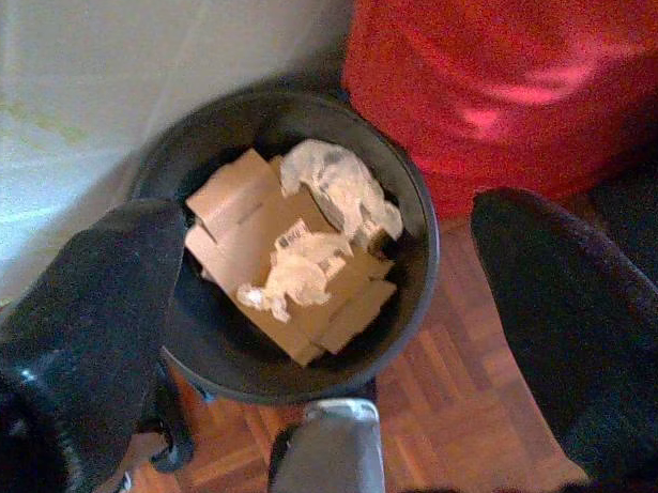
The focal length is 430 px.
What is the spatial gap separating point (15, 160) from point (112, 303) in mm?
347

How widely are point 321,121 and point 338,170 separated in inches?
2.47

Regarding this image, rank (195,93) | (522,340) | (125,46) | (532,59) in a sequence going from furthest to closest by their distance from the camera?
(195,93) > (125,46) > (532,59) > (522,340)

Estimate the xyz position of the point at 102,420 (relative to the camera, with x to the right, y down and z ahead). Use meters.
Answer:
(-0.034, 0.026, 0.065)

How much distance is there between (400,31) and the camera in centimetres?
22.4

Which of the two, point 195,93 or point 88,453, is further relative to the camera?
point 195,93

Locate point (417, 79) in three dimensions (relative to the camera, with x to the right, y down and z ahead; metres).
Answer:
(0.053, -0.100, 0.257)

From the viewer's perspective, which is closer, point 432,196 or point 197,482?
point 432,196

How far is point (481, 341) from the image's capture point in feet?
2.123

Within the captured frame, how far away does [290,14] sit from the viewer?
0.330 metres

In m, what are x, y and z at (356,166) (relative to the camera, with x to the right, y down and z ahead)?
(0.030, -0.087, 0.470)

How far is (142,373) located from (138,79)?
11.60 inches

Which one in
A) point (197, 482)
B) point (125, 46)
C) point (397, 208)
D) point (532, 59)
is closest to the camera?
point (532, 59)

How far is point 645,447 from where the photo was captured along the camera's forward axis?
58 mm

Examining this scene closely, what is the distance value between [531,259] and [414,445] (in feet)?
2.131

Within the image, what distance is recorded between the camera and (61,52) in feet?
0.831

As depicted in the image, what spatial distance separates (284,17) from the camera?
1.080 ft

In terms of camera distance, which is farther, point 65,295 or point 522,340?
point 522,340

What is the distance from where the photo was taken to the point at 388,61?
260 millimetres

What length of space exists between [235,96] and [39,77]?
167mm

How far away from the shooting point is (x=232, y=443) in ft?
2.196

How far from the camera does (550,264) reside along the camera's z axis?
0.072m

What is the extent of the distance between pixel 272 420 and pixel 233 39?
54.5 centimetres
